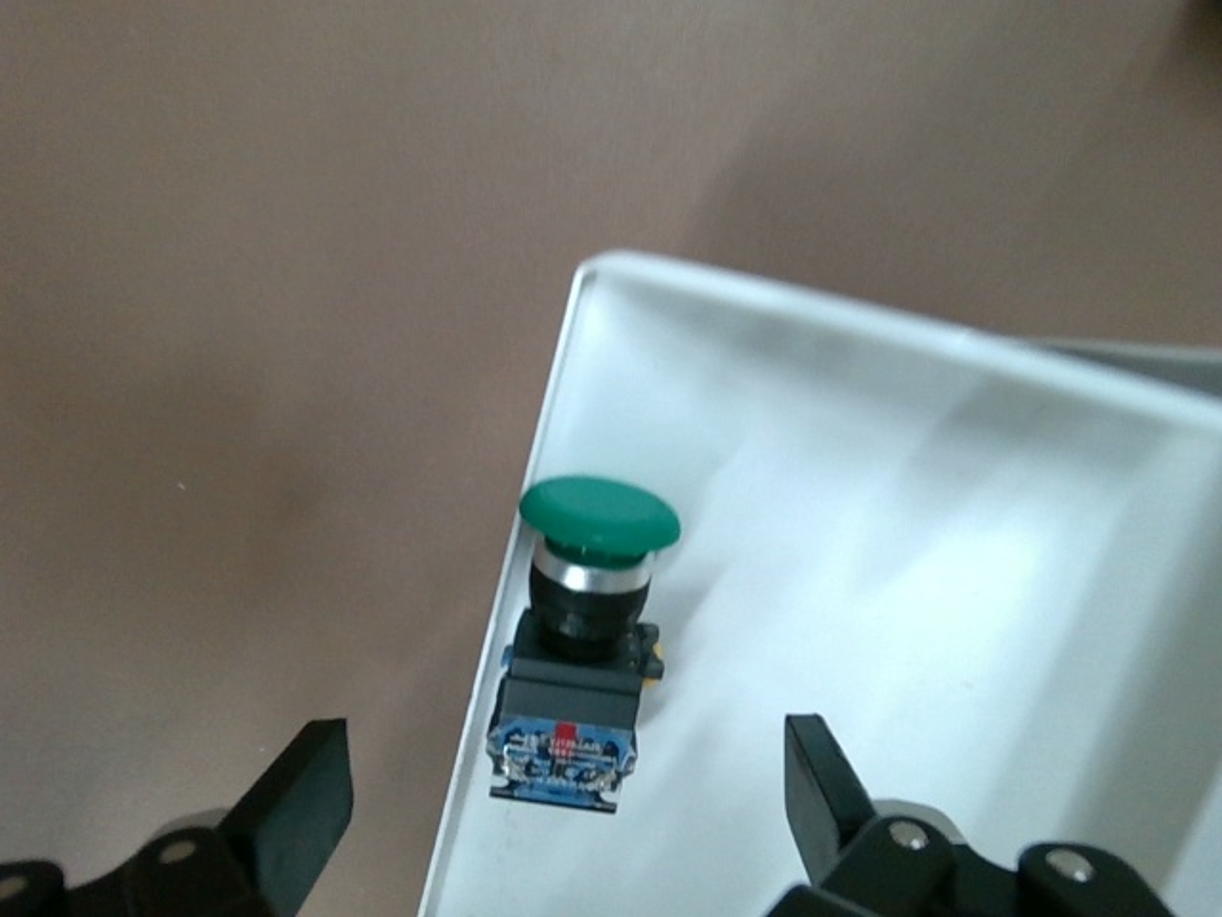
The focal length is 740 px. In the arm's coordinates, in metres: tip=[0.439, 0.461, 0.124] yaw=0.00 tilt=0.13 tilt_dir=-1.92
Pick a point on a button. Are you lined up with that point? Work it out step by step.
Button: pixel (583, 631)
Where the gripper would land: (574, 683)
Offset right in the picture ≈ 0.003 m
Offset up in the picture ≈ 0.014 m
Picture right, in the arm's axes = (cos(yaw), sin(yaw)) = (cos(0.00), sin(0.00)) = (1.000, 0.000)
Picture up, in the arm's axes = (-sin(yaw), cos(yaw)) = (0.000, 1.000)
Move = offset right × picture right + offset up × picture up = 0.003 × (1.000, 0.000) + 0.014 × (0.000, 1.000) = (0.003, 0.014) m
New position = tip + move = (0.439, 0.461) + (0.003, 0.014) = (0.442, 0.475) m
Distance to move = √(0.003² + 0.014²) = 0.014 m
Lined up (within 0.02 m)? 0.014 < 0.02, so yes
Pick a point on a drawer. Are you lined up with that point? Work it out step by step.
Drawer: pixel (919, 574)
Where the gripper would land: (574, 683)
Offset right in the picture ≈ 0.096 m
Offset up in the picture ≈ 0.015 m
Picture right, in the arm's axes = (cos(yaw), sin(yaw)) = (cos(0.00), sin(0.00)) = (1.000, 0.000)
Picture up, in the arm's axes = (-sin(yaw), cos(yaw)) = (0.000, 1.000)
Move = offset right × picture right + offset up × picture up = 0.096 × (1.000, 0.000) + 0.015 × (0.000, 1.000) = (0.096, 0.015) m
New position = tip + move = (0.439, 0.461) + (0.096, 0.015) = (0.535, 0.476) m
Distance to move = √(0.096² + 0.015²) = 0.097 m
Lined up (within 0.02 m)? 0.097 ≥ 0.02, so no
